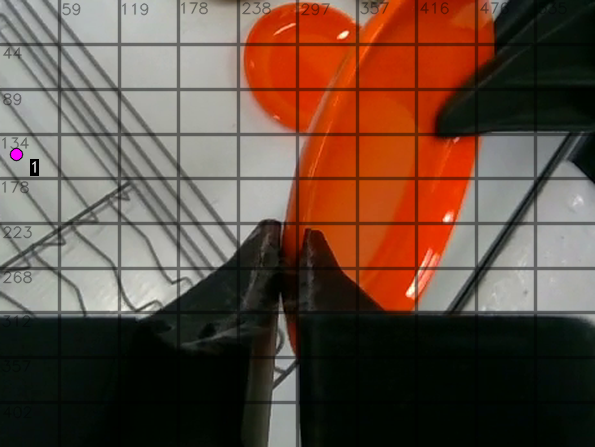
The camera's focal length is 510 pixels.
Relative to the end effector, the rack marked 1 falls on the left.
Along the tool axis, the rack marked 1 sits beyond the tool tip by 21.0 centimeters.
